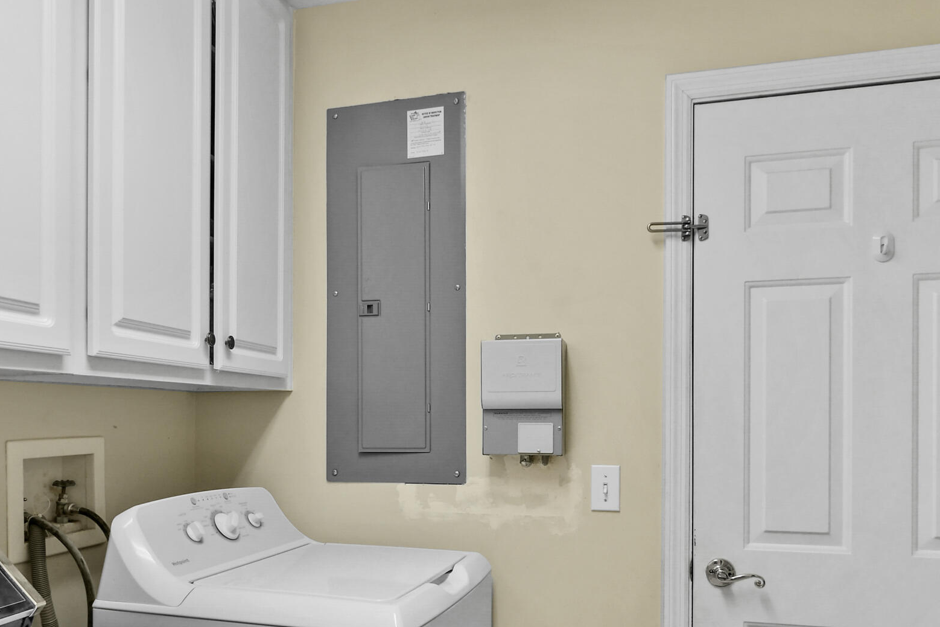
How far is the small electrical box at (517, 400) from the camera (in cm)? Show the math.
Edge pixels: (523, 335), (525, 464)
Physical size ≈ 32.5 cm
Size in pixels = √((525 - 523)² + (464 - 335)²) = 129 px
Focal length ≈ 730 px
Distance from the camera = focal length × physical size / size in pixels = 730 × 32.5 / 129 = 183.9 cm
